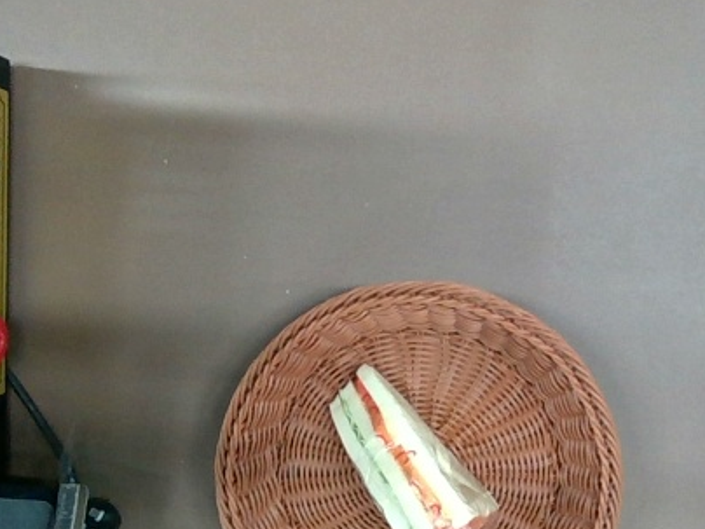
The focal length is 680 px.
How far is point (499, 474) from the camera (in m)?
0.525
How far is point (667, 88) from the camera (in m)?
0.505
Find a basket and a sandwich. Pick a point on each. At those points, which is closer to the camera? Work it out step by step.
Basket: pixel (294, 447), depth: about 53.0 cm
Sandwich: pixel (410, 491), depth: about 43.7 cm
Comparison: 43.7 < 53.0
Closer: sandwich
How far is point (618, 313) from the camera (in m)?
0.524
